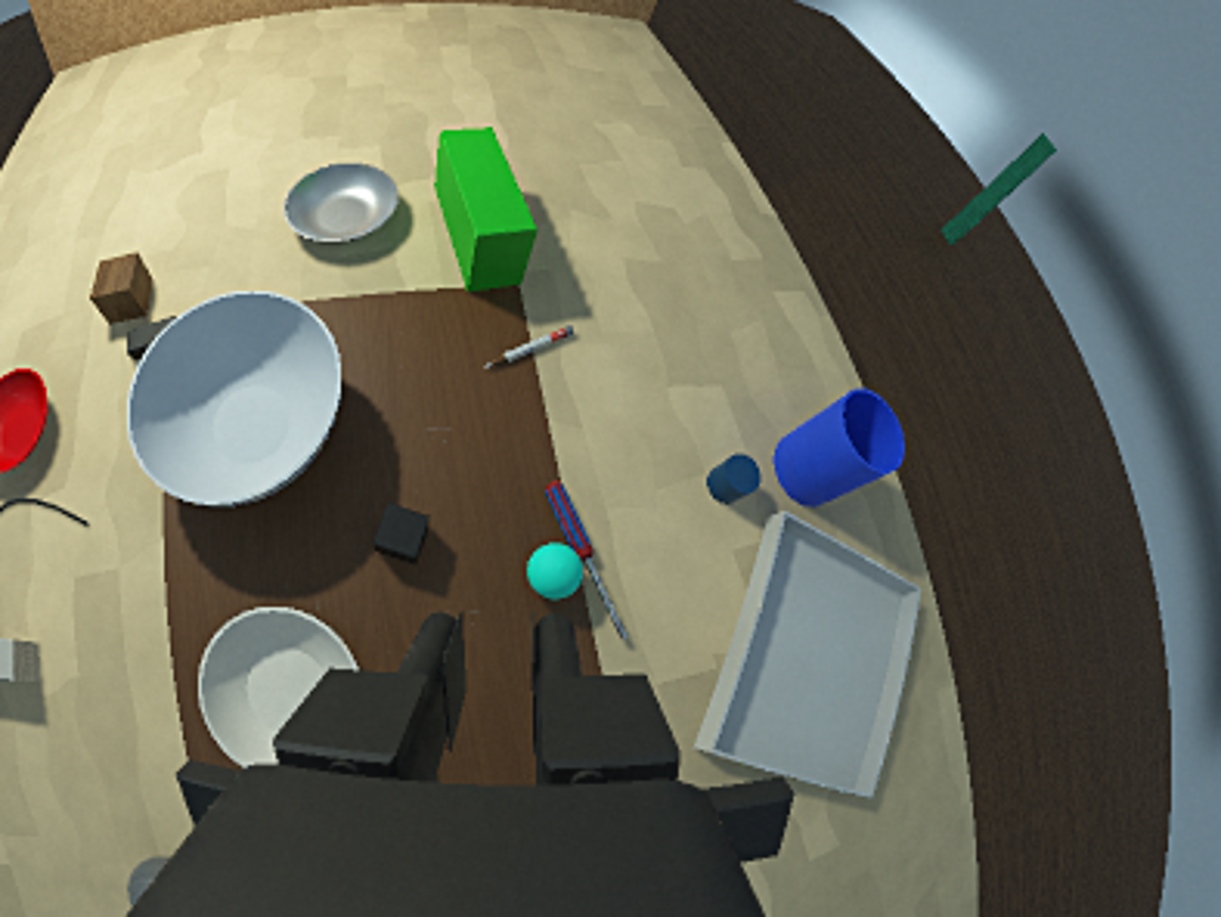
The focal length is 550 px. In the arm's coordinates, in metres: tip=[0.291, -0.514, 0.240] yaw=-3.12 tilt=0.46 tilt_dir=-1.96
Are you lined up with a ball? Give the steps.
Ball: at (556, 571)
Spot straight below the gripper: (452, 652)
Offset right in the image ≈ 0.071 m
Offset up in the image ≈ 0.059 m
Image right, in the arm's axes = (cos(yaw), sin(yaw)) = (cos(-3.12), sin(-3.12)) = (-1.000, -0.022)
Image up, in the arm's axes = (-sin(yaw), cos(yaw)) = (0.022, -1.000)
Move = offset right × image right + offset up × image up = 0.071 × (-1.000, -0.022) + 0.059 × (0.022, -1.000) = (-0.070, -0.061) m
New position = tip + move = (0.291, -0.514) + (-0.070, -0.061) = (0.221, -0.575) m
Length of the move = √((-0.070)² + (-0.061)²) = 0.093 m
Lined up (within 0.02 m)? 0.093 ≥ 0.02, so no
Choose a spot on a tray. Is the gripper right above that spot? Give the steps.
Tray: at (813, 661)
Spot straight below the gripper: (452, 652)
Offset right in the image ≈ 0.330 m
Offset up in the image ≈ -0.026 m
Image right, in the arm's axes = (cos(yaw), sin(yaw)) = (cos(-3.12), sin(-3.12)) = (-1.000, -0.022)
Image up, in the arm's axes = (-sin(yaw), cos(yaw)) = (0.022, -1.000)
Move = offset right × image right + offset up × image up = 0.330 × (-1.000, -0.022) + (-0.026) × (0.022, -1.000) = (-0.331, 0.019) m
New position = tip + move = (0.291, -0.514) + (-0.331, 0.019) = (-0.040, -0.495) m
Length of the move = √((-0.331)² + 0.019²) = 0.332 m
Lined up (within 0.02 m)? 0.332 ≥ 0.02, so no
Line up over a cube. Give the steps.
Cube: at (401, 534)
Spot straight below the gripper: (452, 652)
Offset right in the image ≈ -0.041 m
Offset up in the image ≈ 0.084 m
Image right, in the arm's axes = (cos(yaw), sin(yaw)) = (cos(-3.12), sin(-3.12)) = (-1.000, -0.022)
Image up, in the arm's axes = (-sin(yaw), cos(yaw)) = (0.022, -1.000)
Move = offset right × image right + offset up × image up = -0.041 × (-1.000, -0.022) + 0.084 × (0.022, -1.000) = (0.043, -0.083) m
New position = tip + move = (0.291, -0.514) + (0.043, -0.083) = (0.334, -0.597) m
Length of the move = √(0.043² + (-0.083)²) = 0.093 m
Lined up before the move (within 0.02 m)? 0.093 ≥ 0.02, so no
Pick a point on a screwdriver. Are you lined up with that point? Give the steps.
Screwdriver: at (581, 543)
Spot straight below the gripper: (452, 652)
Offset right in the image ≈ 0.098 m
Offset up in the image ≈ 0.086 m
Image right, in the arm's axes = (cos(yaw), sin(yaw)) = (cos(-3.12), sin(-3.12)) = (-1.000, -0.022)
Image up, in the arm's axes = (-sin(yaw), cos(yaw)) = (0.022, -1.000)
Move = offset right × image right + offset up × image up = 0.098 × (-1.000, -0.022) + 0.086 × (0.022, -1.000) = (-0.096, -0.088) m
New position = tip + move = (0.291, -0.514) + (-0.096, -0.088) = (0.195, -0.602) m
Length of the move = √((-0.096)² + (-0.088)²) = 0.130 m
Lined up (within 0.02 m)? 0.130 ≥ 0.02, so no
